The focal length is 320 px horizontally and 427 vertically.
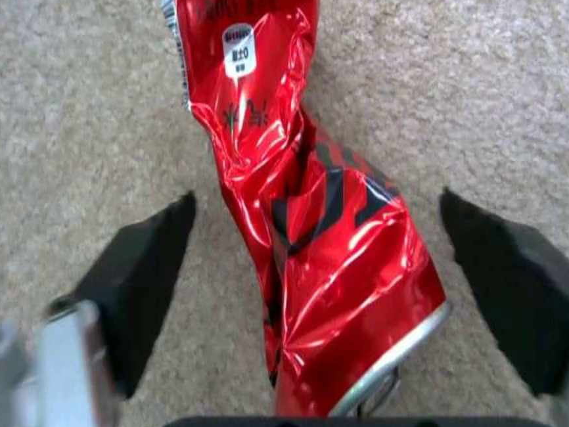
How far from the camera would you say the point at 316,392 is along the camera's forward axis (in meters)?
0.067

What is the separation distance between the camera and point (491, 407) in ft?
0.353

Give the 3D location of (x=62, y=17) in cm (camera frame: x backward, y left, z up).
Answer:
(-16.1, 11.1, 7.4)

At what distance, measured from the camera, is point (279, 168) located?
0.303 feet

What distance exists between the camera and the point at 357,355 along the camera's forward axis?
0.067m

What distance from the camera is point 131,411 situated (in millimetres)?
123

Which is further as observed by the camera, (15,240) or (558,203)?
(15,240)

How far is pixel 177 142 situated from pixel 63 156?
0.174ft

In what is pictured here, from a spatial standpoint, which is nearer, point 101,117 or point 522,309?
point 522,309

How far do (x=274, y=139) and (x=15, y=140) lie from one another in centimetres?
13.3

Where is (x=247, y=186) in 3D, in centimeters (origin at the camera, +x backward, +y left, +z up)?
(-9.5, 1.1, 0.6)

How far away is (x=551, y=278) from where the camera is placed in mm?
75

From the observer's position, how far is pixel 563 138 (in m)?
0.121

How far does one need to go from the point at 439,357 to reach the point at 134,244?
0.105 metres

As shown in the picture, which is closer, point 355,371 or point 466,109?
point 355,371

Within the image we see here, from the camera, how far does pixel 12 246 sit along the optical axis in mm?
139

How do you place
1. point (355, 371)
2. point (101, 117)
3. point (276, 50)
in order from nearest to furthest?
point (355, 371), point (276, 50), point (101, 117)

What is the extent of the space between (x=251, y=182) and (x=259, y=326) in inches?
1.92

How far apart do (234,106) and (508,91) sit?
0.110 metres

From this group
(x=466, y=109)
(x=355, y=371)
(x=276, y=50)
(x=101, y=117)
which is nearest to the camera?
(x=355, y=371)

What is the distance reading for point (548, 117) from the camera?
0.123 meters

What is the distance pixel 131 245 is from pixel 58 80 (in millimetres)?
106

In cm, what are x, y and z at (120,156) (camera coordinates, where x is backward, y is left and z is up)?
(-14.3, 7.3, 1.9)
